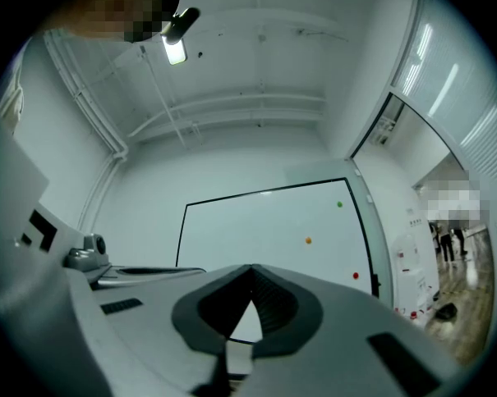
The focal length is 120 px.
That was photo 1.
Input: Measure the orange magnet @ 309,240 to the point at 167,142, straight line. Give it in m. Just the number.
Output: 2.93
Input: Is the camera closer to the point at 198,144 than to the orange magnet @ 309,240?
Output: no
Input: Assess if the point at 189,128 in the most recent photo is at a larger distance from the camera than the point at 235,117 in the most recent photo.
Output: yes
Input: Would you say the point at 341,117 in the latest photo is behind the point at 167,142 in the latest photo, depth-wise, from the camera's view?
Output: no
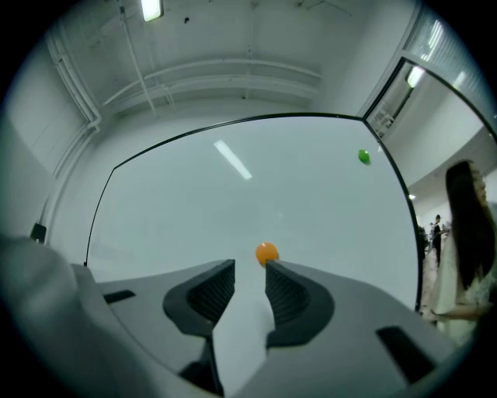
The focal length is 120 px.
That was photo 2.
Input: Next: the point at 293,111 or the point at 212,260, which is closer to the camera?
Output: point at 212,260
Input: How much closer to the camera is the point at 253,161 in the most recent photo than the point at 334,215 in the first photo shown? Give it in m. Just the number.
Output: 0.35
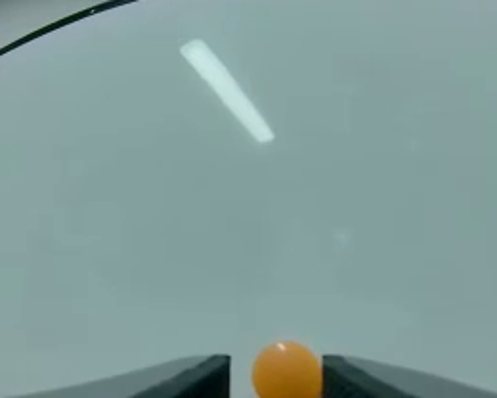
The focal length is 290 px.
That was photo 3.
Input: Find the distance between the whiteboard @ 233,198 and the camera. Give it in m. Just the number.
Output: 0.16
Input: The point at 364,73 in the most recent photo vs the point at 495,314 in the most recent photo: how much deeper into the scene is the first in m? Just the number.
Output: 0.07
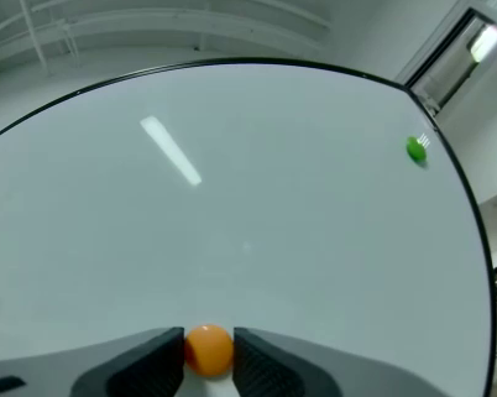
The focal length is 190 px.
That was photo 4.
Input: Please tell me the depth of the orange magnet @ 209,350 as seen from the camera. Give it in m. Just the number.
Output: 0.09
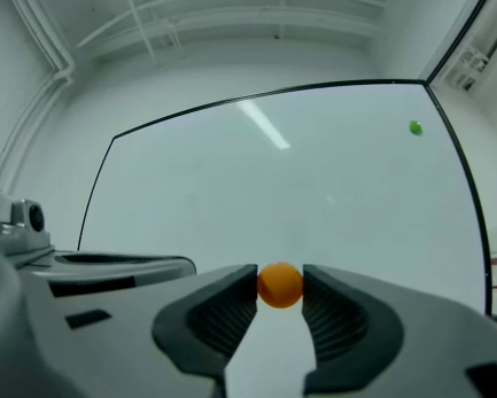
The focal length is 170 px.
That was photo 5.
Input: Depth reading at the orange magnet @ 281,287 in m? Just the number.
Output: 0.11
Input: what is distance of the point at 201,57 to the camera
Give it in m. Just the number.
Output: 1.50
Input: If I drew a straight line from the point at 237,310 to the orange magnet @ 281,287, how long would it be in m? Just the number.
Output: 0.03
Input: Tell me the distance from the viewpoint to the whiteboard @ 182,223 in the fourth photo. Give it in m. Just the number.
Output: 0.13
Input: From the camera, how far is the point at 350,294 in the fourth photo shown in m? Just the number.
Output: 0.11
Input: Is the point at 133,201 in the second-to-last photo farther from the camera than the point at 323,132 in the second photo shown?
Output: no
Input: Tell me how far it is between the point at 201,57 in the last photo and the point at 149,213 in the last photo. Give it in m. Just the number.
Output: 1.86
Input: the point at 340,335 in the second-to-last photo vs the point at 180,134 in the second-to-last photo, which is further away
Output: point at 180,134 in the second-to-last photo
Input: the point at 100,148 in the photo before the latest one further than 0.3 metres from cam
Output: no
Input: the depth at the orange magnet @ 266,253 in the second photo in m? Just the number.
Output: 0.16
